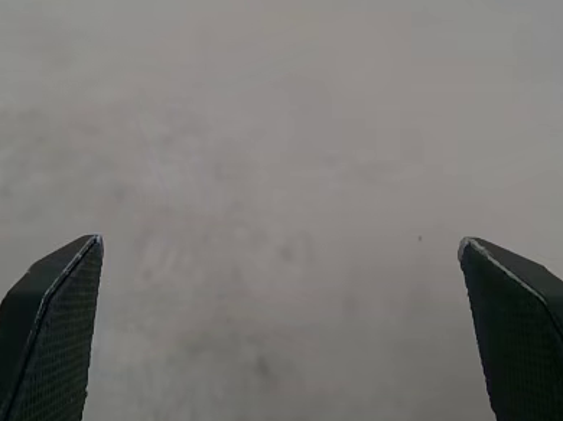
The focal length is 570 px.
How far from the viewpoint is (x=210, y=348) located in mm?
173

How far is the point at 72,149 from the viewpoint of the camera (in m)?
0.215

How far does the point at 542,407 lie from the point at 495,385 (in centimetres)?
1.5

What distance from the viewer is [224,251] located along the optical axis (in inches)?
7.61

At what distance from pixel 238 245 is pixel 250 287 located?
16mm

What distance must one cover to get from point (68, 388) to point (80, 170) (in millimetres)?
142

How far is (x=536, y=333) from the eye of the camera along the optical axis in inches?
3.29

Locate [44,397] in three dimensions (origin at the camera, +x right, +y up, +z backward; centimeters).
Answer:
(-3.0, -2.4, -7.2)

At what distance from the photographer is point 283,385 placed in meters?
0.167

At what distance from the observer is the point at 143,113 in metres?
0.229

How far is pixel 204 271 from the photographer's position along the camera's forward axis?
188 mm

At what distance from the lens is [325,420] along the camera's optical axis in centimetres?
16.2

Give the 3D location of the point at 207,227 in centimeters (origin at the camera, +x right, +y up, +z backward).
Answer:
(-2.6, -0.6, -19.8)

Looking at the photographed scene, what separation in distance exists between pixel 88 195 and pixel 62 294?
130 mm

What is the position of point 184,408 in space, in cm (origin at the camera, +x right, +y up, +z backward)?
(-2.8, -5.6, -16.2)

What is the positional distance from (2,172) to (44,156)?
17mm

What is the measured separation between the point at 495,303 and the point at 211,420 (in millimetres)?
95

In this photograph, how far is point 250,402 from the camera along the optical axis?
165mm
